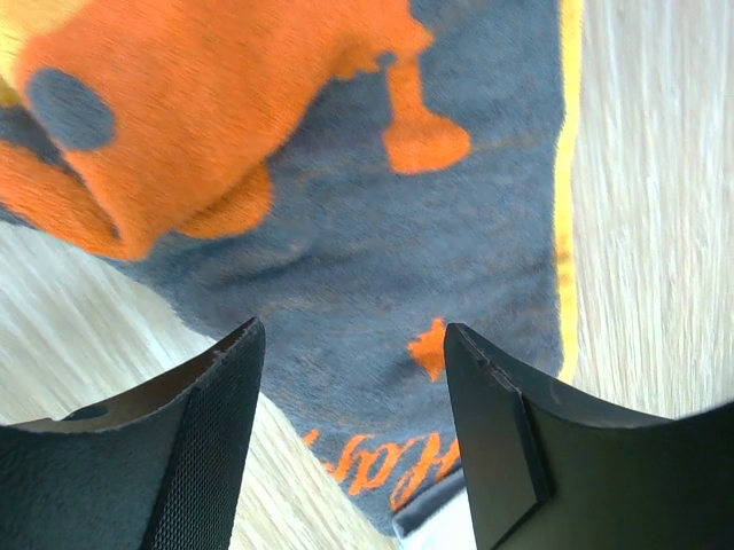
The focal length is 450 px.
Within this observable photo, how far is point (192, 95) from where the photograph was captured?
0.14 metres

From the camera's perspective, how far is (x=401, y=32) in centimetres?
16.2

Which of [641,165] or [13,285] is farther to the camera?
[641,165]

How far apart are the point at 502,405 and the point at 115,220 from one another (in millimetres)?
138

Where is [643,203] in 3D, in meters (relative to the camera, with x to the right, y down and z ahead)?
(0.149, -0.040, 0.240)

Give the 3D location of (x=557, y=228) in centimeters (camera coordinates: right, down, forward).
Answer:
(9.6, -2.5, 22.6)

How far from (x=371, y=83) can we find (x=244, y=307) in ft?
0.34

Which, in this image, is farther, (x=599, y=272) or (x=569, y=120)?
(x=599, y=272)

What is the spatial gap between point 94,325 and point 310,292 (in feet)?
0.28

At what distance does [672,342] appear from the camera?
291 mm

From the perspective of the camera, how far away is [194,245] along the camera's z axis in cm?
17.0

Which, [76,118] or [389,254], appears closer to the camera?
[76,118]

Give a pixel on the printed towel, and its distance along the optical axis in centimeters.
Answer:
[344,229], 19.0 centimeters

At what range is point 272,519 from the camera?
0.779 ft

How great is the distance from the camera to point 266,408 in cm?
21.2

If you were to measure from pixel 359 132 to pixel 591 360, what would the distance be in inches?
7.89

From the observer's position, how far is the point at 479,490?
0.353 ft

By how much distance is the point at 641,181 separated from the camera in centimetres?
23.4
